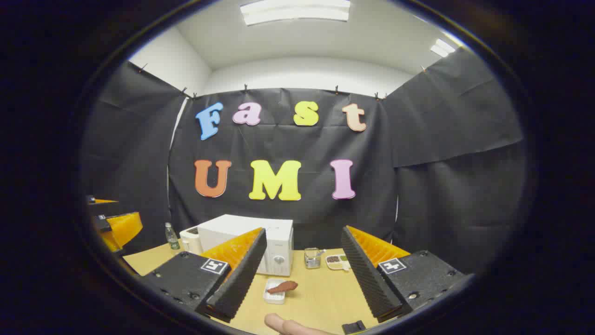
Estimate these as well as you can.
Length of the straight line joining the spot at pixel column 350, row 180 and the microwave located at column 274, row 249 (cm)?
Close to 73.2 cm.
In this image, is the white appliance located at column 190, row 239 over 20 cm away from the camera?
Yes.
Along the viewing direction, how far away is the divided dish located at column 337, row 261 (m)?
About 0.645 m from the camera.
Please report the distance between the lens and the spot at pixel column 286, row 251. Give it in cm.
50.8 cm.
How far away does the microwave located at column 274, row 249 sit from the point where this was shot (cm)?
Close to 50.7 cm.
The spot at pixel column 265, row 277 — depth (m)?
The camera is 0.492 m from the spot at pixel column 265, row 277.
